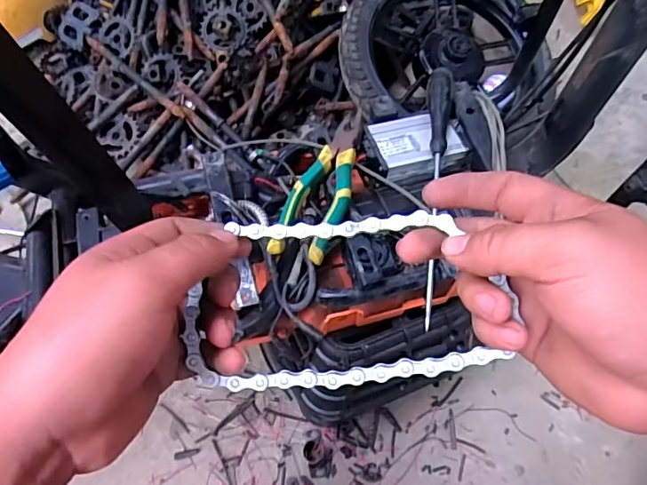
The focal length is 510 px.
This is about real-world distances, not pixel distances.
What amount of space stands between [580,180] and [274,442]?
2.276 feet

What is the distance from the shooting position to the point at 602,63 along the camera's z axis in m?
0.449

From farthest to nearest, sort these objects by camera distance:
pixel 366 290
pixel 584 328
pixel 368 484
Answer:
pixel 368 484, pixel 366 290, pixel 584 328

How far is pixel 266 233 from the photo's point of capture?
276 millimetres

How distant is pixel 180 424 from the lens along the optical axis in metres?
0.746

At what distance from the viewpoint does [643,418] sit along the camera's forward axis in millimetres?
204

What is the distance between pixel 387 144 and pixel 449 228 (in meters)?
0.336

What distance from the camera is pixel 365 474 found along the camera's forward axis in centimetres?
70.9

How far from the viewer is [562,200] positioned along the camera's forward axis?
0.236 m

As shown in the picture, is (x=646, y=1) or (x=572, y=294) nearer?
(x=572, y=294)

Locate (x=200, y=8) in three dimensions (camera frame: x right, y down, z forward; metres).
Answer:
(-0.236, -0.448, 0.977)

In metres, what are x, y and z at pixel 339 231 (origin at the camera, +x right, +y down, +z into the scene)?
(0.008, -0.006, 0.273)

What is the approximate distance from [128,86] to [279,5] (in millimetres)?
326

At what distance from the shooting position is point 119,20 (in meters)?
1.025

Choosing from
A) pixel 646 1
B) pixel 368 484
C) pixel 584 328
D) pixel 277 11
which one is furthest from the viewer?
pixel 277 11

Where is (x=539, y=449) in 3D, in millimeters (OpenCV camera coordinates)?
(304, 290, 718)

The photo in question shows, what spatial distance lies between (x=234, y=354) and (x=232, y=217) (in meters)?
0.294

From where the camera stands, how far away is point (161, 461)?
0.720 metres

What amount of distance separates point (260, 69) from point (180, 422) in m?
0.624

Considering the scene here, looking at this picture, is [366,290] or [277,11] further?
[277,11]

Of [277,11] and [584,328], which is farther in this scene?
[277,11]

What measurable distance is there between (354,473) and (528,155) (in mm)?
478

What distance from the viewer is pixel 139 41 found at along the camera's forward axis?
99.5cm
